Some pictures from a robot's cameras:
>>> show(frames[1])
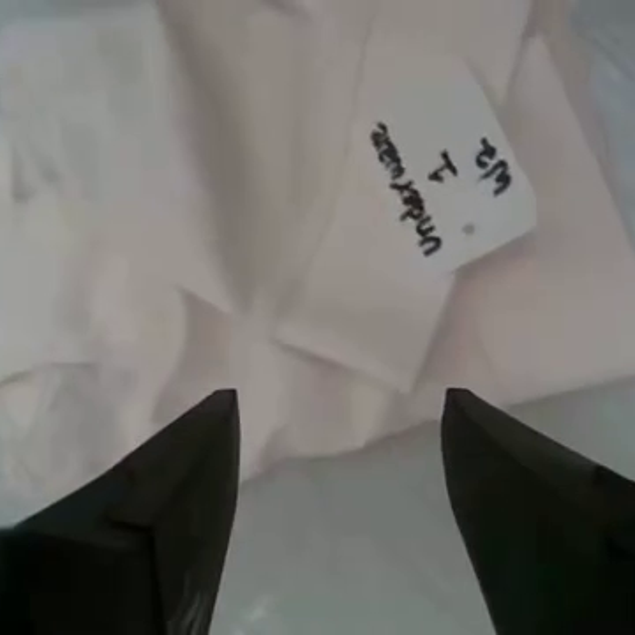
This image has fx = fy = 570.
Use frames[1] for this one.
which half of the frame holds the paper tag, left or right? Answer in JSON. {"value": "right"}
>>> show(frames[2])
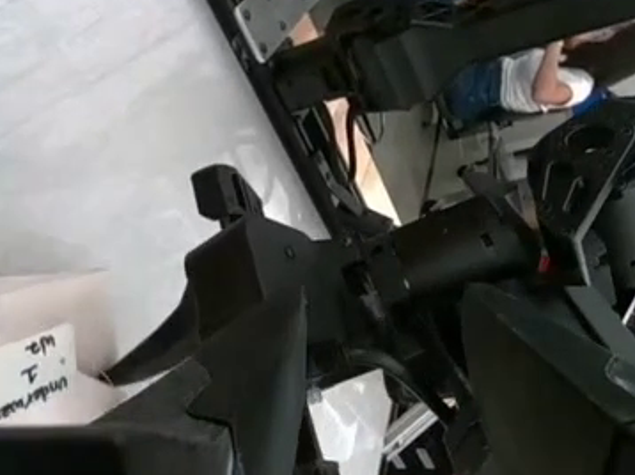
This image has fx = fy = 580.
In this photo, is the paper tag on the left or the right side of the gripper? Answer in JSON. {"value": "left"}
